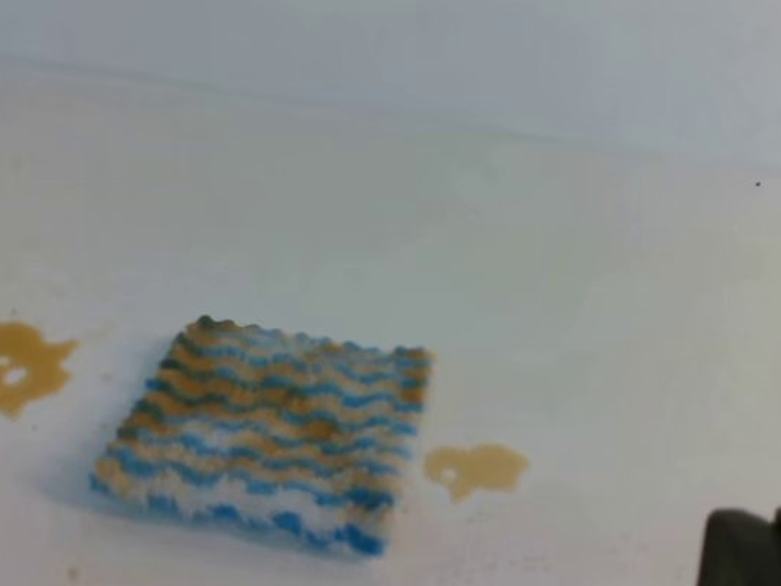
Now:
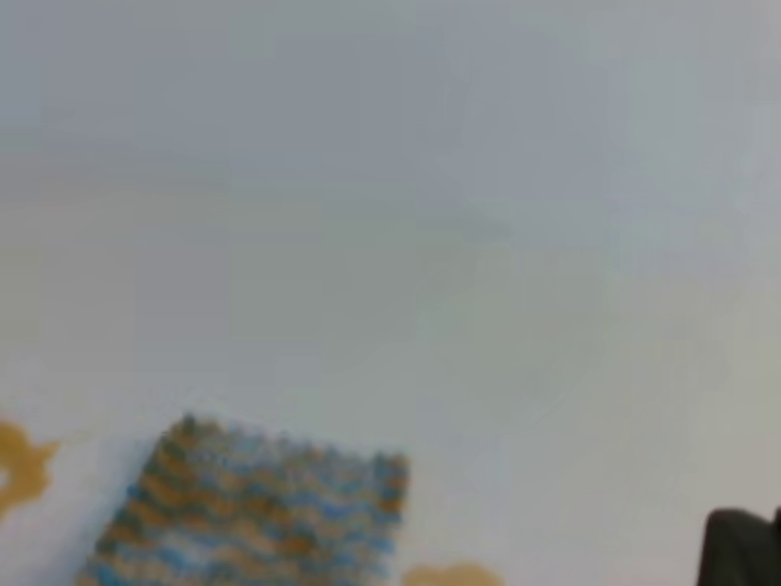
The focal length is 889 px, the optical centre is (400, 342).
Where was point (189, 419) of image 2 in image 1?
[205, 319]
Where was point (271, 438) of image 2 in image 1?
[289, 334]
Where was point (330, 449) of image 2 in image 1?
[349, 343]
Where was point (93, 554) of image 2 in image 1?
[114, 440]
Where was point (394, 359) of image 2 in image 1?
[410, 260]
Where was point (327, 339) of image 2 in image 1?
[341, 242]
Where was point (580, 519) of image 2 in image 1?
[604, 403]
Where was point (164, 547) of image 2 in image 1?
[186, 433]
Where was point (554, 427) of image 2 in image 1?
[575, 319]
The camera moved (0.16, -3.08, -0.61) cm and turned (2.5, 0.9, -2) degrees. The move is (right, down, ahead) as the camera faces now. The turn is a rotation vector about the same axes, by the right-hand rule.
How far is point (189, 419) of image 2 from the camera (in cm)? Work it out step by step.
Same point in image 1: (205, 319)
Lens distortion: small
Without the rotation = (205, 319) rotated by (-2.5, -0.9, 2) degrees = (191, 351)
Parallax in y = 351 − 419 = -68 px
Pixels from centre = 351 − 342 = 9 px
Depth = (focal length × move down − pixels from centre × move ahead) / parallax = (889 × (-3.08) − 9 × (-0.61)) / (-68) = (-2738.12 − (-5.49)) / (-68) = -2732.63 / (-68) = 40.2 cm
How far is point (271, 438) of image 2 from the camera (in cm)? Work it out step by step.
Same point in image 1: (289, 334)
Lens distortion: small
Without the rotation = (289, 334) rotated by (-2.5, -0.9, 2) degrees = (274, 369)
Parallax in y = 369 − 438 = -69 px
Pixels from centre = 369 − 342 = 27 px
Depth = (focal length × move down − pixels from centre × move ahead) / parallax = (889 × (-3.08) − 27 × (-0.61)) / (-69) = (-2738.12 − (-16.47)) / (-69) = -2721.65 / (-69) = 39.4 cm
